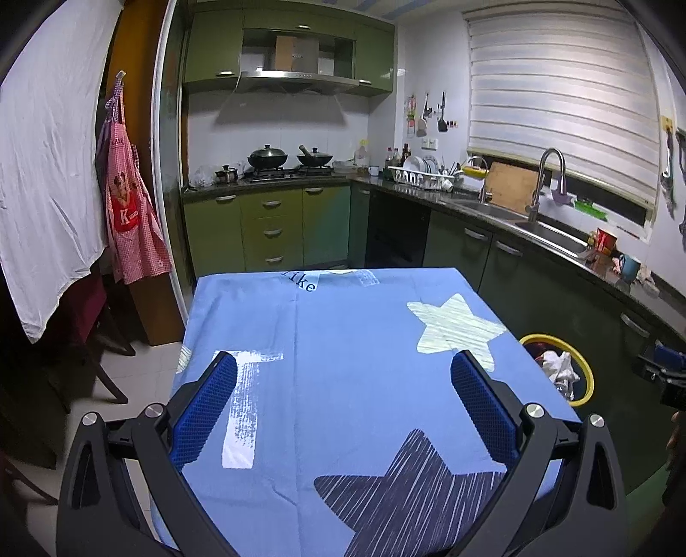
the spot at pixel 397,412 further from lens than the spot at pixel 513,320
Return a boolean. false
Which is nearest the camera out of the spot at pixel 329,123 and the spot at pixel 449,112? The spot at pixel 329,123 and the spot at pixel 449,112 differ in depth, and the closer of them is the spot at pixel 449,112.
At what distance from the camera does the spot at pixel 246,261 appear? From the viewpoint of this photo, the spot at pixel 246,261 is 1.89 meters away.
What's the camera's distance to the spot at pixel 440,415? The camera is separated from the spot at pixel 440,415 by 0.31 meters.
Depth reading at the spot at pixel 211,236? In camera coordinates, the spot at pixel 211,236 has a depth of 1.69 meters.
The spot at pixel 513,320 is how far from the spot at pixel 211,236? A string stretched from the spot at pixel 211,236 to the spot at pixel 513,320 would measure 1.87 meters.
